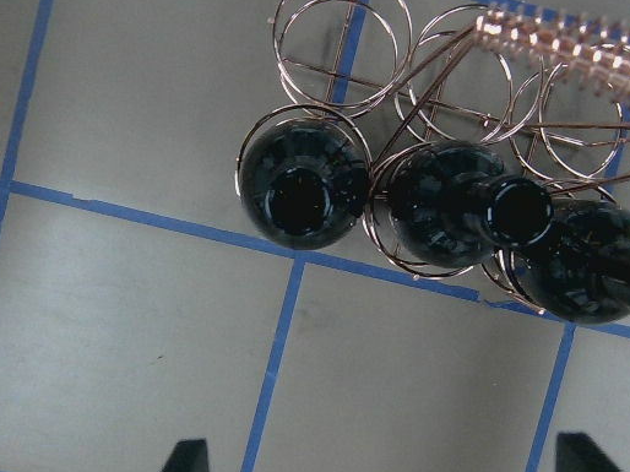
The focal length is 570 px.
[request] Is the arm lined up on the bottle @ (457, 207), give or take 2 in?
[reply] nope
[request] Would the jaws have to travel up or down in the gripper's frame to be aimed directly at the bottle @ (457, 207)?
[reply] up
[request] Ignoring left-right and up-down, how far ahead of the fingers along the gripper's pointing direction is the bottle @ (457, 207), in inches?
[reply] 4.8 in
